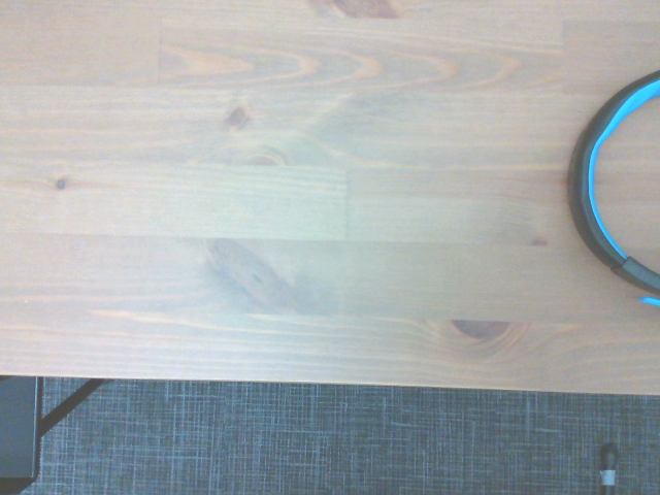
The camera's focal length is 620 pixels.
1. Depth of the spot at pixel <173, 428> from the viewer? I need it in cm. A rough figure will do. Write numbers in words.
One hundred twelve centimetres.
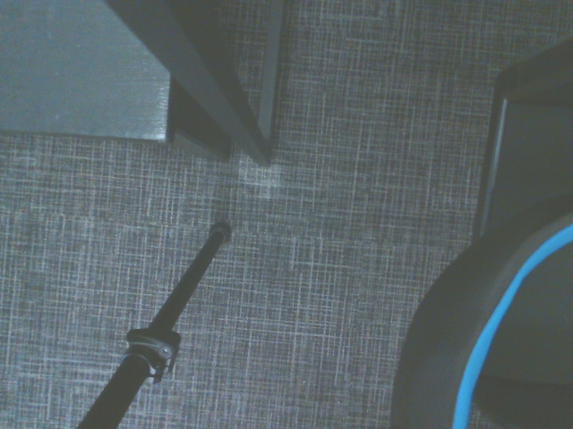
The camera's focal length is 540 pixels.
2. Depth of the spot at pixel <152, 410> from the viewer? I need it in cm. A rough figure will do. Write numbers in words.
Eighty-three centimetres.
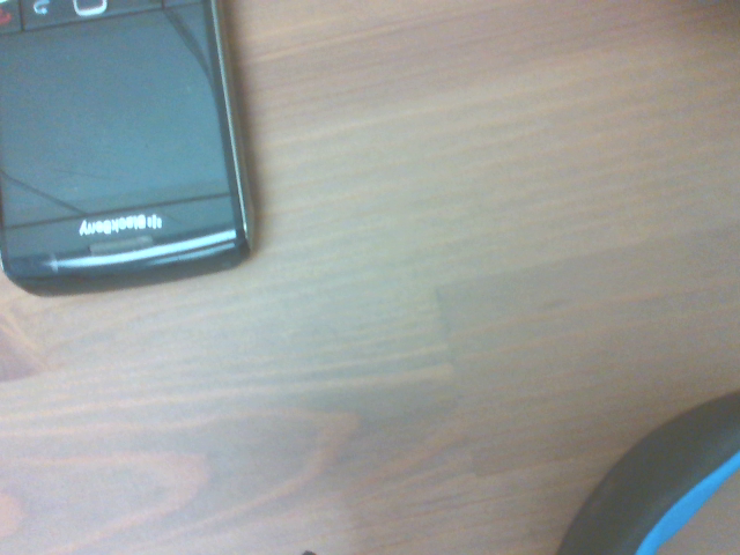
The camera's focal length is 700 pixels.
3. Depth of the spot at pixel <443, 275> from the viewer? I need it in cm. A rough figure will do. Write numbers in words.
Seventeen centimetres.
